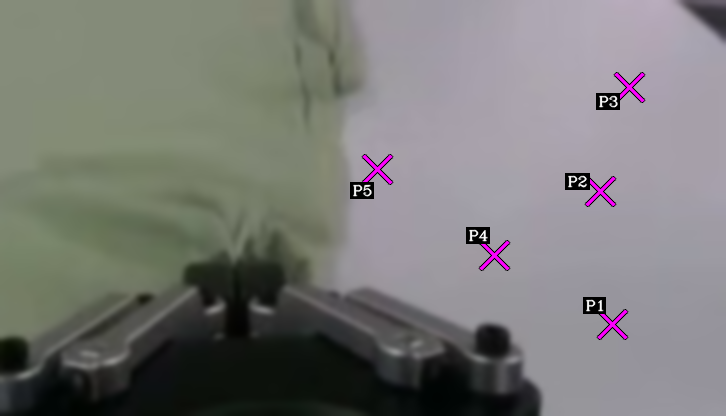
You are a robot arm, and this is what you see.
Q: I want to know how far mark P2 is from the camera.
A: 36.5 centimetres
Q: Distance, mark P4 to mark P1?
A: 4.9 centimetres
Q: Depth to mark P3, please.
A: 45.3 centimetres
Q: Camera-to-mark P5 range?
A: 34.0 centimetres
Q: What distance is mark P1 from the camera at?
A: 29.8 centimetres
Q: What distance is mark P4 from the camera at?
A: 31.2 centimetres
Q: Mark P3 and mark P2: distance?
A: 11.7 centimetres
